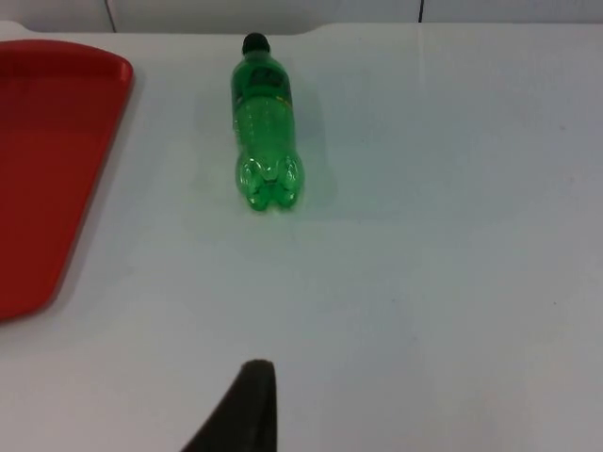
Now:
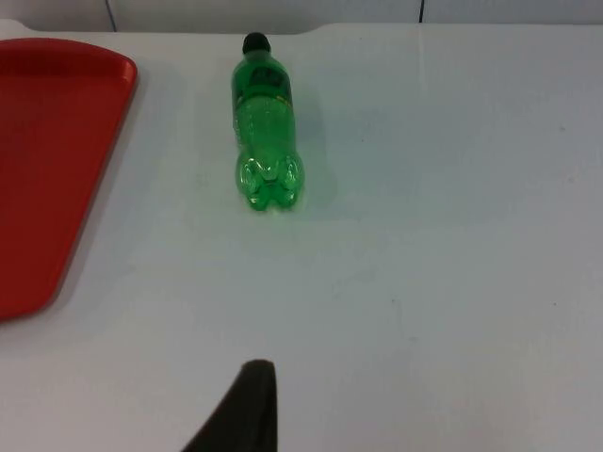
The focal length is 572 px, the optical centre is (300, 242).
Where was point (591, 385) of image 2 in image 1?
[592, 385]
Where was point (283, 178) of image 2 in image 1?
[283, 178]
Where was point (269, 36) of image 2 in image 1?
[269, 36]
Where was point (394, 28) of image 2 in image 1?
[393, 28]
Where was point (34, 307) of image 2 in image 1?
[34, 308]
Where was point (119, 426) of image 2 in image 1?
[119, 427]
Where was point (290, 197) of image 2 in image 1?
[290, 197]
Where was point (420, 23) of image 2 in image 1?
[420, 22]
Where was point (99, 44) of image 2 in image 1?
[98, 45]
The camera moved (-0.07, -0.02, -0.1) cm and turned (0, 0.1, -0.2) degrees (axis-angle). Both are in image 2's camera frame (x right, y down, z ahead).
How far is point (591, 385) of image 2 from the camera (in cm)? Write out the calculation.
In image 1: (592, 385)
Lens distortion: small
Without the rotation = (592, 385) rotated by (0, -0.1, 0.2) degrees = (590, 386)
Disparity in x = 590 − 591 = -1 px, too small to triangulate
Depth by eye ≈ 40.6 cm
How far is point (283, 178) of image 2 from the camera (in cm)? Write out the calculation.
In image 1: (283, 178)
Lens distortion: small
Without the rotation = (283, 178) rotated by (0, -0.1, 0.2) degrees = (282, 178)
Disparity in x = 282 − 283 = -1 px, too small to triangulate
Depth by eye ≈ 50.4 cm
